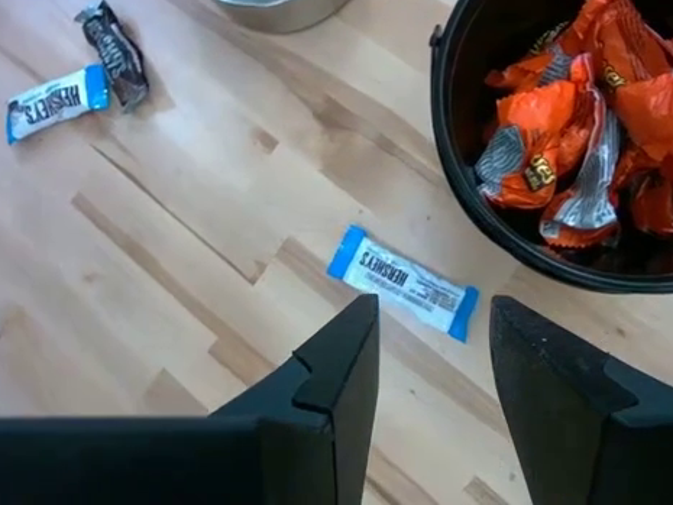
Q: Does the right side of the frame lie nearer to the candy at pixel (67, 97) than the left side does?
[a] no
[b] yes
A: [a] no
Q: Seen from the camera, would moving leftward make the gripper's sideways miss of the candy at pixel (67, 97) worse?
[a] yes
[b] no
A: [b] no
